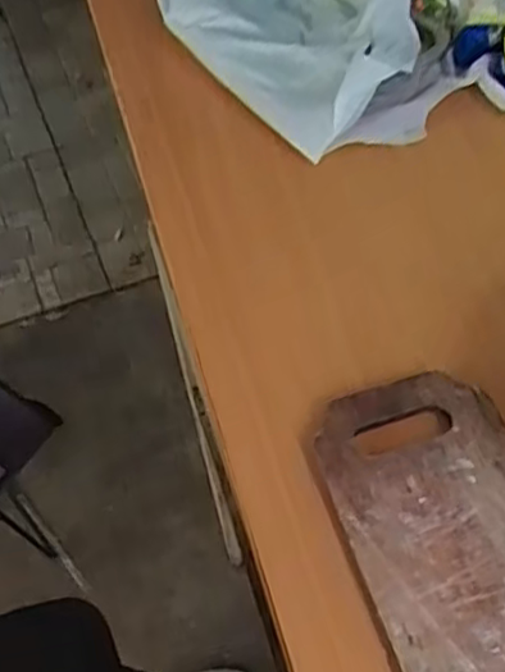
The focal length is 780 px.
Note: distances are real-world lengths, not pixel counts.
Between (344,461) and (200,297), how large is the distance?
29.3cm

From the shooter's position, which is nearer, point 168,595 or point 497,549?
point 497,549

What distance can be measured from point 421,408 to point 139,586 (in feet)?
3.407

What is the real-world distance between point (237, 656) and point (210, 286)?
78.0 cm

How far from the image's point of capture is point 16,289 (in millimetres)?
1888

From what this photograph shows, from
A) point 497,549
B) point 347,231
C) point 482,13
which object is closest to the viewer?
point 497,549

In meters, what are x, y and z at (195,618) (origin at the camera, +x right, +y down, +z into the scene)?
(-0.098, 0.487, 1.301)

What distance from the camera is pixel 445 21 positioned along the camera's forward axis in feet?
2.703

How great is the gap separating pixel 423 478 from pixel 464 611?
9.2cm

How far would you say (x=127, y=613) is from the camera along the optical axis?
1342 mm

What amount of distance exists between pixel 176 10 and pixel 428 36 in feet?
0.885

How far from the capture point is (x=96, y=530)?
1507 mm

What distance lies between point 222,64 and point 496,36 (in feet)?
0.886

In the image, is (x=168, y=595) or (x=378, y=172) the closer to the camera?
(x=378, y=172)

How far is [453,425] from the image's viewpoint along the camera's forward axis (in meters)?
0.547

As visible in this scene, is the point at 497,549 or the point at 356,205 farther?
the point at 356,205

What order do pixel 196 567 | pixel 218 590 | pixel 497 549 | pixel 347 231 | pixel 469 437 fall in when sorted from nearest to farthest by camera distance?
pixel 497 549 → pixel 469 437 → pixel 347 231 → pixel 218 590 → pixel 196 567

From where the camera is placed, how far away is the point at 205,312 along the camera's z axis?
78.3cm

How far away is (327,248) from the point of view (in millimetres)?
747

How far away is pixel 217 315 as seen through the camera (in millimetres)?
782

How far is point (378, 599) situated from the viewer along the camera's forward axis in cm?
47.5

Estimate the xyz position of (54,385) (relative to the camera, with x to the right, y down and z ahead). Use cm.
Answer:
(-41.9, 10.7, 163.7)

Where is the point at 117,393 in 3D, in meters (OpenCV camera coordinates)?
(-0.288, 0.124, 1.650)
